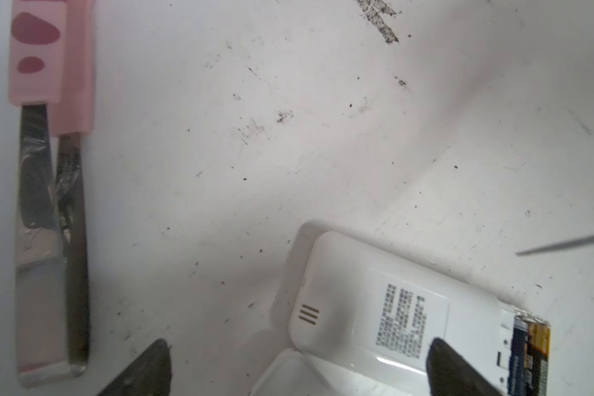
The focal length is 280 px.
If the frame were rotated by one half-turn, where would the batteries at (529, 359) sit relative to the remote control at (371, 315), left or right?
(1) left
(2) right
1

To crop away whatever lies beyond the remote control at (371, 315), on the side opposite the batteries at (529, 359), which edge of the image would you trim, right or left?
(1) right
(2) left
2

